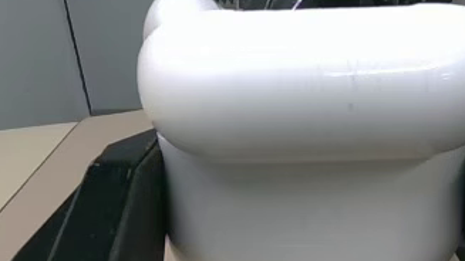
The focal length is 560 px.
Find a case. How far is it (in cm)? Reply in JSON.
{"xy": [322, 146], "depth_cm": 7.5}
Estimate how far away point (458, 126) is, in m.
0.072
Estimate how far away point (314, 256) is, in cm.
8.9
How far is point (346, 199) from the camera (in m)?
0.086
